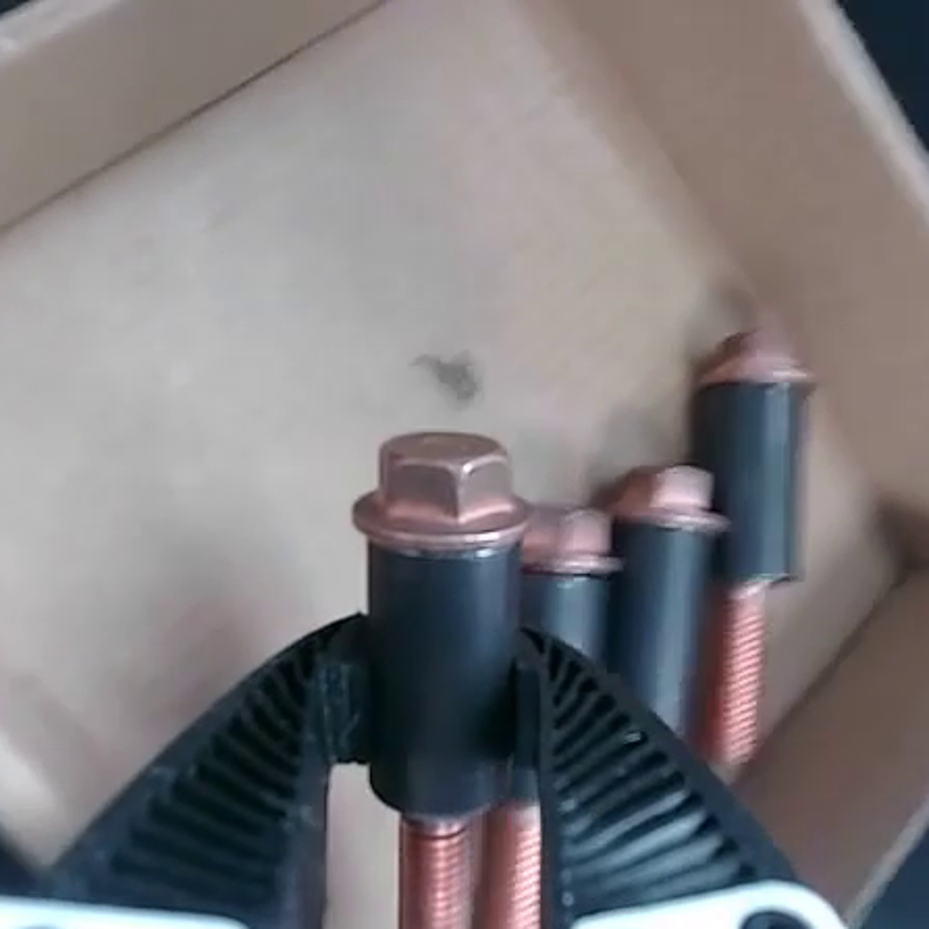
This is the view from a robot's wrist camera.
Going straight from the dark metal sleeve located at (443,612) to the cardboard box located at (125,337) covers 7.8 cm.
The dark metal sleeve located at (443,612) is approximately 1.7 cm in width.
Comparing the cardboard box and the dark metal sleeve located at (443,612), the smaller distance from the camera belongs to the dark metal sleeve.
